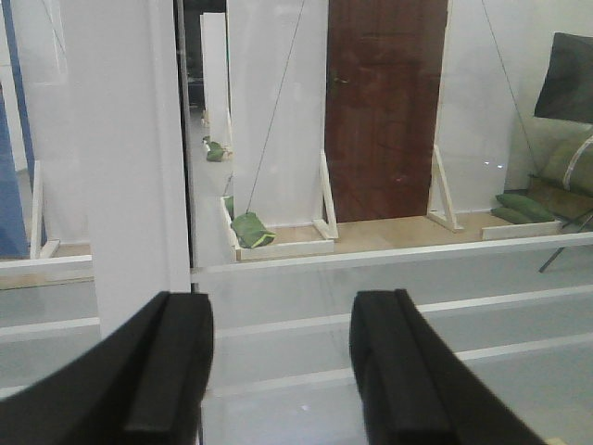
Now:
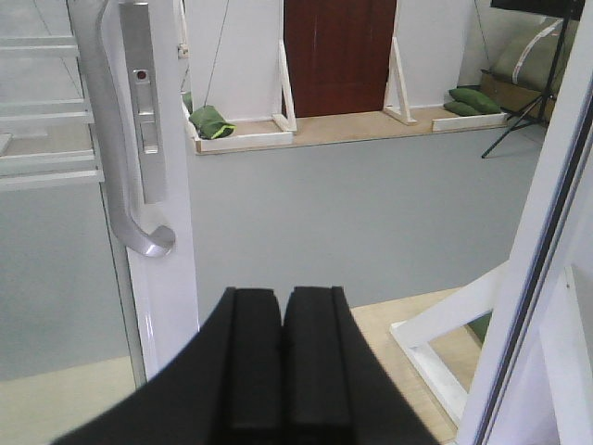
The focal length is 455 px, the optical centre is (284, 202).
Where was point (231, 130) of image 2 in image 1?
[271, 238]
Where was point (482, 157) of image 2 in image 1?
[539, 271]
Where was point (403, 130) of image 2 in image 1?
[450, 237]
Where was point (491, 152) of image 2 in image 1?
[550, 265]
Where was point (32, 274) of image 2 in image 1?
hidden
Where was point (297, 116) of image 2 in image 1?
[339, 221]
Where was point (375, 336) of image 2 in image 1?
out of view
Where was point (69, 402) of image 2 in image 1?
out of view
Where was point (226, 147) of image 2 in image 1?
[266, 256]
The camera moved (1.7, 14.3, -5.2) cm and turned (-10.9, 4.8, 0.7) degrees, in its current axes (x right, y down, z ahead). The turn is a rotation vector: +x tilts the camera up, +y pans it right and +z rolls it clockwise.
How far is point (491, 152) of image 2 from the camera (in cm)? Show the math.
Same point in image 1: (550, 265)
Lens distortion: small
With the camera's turn undone = (550, 265) rotated by (10.9, -4.8, -0.7) degrees = (500, 174)
Disparity in y = 174 - 152 = 22 px
Pixels from centre = 174 - 202 = -28 px
Depth = (focal length * move down - pixels from centre * move ahead) / disparity = (455 * 14.3 - (-28) * (-5.2)) / 22 = (6506.5 - 145.6) / 22 = 6360.9 / 22 = 289.1 cm
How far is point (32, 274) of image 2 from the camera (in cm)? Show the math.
Same point in image 1: hidden, so can't triangulate
Depth by eye ≈ 170.1 cm
